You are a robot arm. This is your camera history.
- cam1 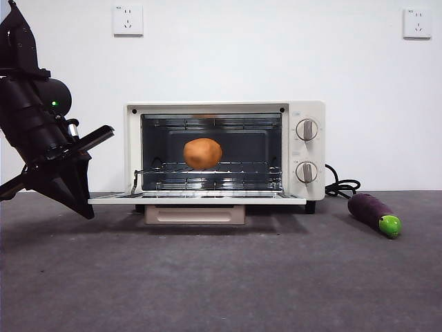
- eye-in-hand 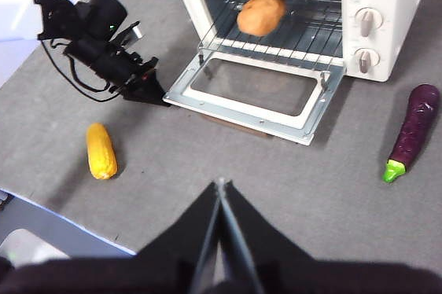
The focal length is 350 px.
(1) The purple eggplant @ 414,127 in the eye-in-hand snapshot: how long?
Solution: 5.9 in
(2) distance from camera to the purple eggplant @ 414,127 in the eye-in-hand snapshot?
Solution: 20.0 in
